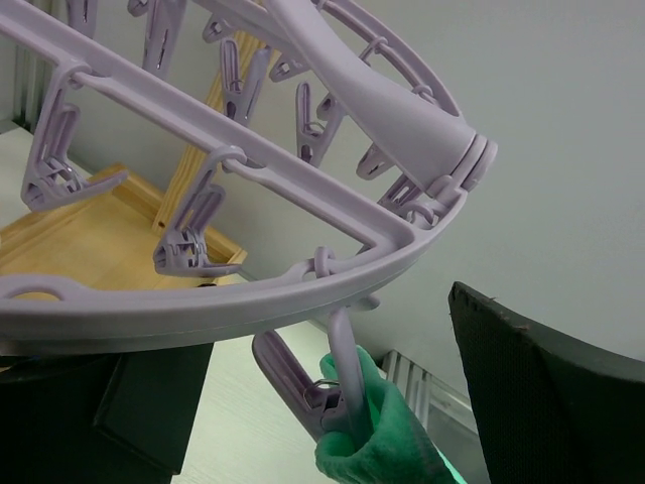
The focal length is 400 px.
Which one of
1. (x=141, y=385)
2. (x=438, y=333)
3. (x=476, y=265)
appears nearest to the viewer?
(x=141, y=385)

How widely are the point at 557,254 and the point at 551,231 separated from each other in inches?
1.54

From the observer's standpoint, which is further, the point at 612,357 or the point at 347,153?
the point at 347,153

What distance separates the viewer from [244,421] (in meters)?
0.50

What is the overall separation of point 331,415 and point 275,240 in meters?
0.54

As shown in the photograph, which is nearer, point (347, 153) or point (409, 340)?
point (347, 153)

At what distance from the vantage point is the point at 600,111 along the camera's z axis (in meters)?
0.43

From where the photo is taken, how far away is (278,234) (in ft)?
2.07

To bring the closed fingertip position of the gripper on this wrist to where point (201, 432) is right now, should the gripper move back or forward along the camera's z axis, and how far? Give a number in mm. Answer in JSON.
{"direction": "forward", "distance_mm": 315}

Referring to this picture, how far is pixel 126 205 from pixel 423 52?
1.547 ft

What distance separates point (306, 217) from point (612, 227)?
0.41m

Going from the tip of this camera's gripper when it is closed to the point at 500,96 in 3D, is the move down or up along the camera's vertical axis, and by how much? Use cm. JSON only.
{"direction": "up", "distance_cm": 18.7}

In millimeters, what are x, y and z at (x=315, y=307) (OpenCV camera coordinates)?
(-3, 16, 99)

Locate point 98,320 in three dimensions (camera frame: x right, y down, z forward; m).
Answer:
(-0.042, 0.014, 0.072)

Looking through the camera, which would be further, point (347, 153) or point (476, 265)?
point (476, 265)

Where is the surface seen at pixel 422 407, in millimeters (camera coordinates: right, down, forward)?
(163, 283, 670)

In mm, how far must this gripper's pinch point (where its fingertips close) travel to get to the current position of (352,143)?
396

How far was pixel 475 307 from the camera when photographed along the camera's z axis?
4.82 inches

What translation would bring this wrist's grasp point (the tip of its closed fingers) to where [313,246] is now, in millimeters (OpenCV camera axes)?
(-23, -13, 479)

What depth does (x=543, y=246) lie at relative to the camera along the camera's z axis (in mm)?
534

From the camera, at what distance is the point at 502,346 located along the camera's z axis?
4.02 inches

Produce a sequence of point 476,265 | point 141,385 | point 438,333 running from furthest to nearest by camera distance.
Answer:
1. point 438,333
2. point 476,265
3. point 141,385

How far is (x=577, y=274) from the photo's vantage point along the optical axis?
54.4 centimetres

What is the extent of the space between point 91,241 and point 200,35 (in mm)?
310

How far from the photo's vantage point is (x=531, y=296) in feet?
1.91

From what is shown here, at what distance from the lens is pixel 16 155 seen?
0.56m

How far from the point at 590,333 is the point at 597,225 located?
0.633 ft
